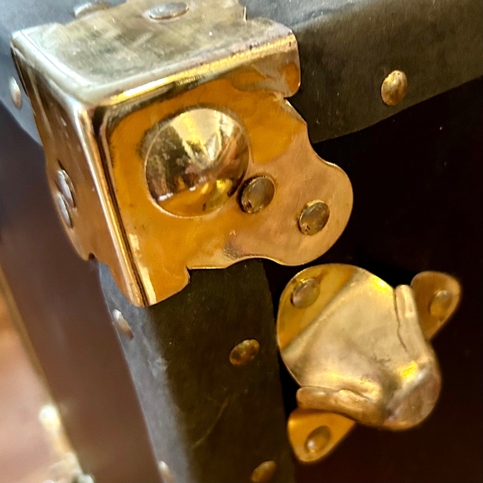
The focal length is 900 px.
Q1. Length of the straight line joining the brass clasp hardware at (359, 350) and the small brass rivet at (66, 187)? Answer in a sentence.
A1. That's roughly 107 millimetres.

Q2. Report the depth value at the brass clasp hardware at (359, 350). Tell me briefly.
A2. Close to 282 millimetres.

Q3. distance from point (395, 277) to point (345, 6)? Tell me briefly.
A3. 102 millimetres

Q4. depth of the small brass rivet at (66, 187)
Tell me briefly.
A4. Looks like 233 millimetres.

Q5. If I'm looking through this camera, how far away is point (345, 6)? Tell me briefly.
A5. About 237 millimetres from the camera.

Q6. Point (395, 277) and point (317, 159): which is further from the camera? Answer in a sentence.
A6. That's point (395, 277).

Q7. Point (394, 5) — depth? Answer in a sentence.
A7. I'd estimate 242 millimetres.

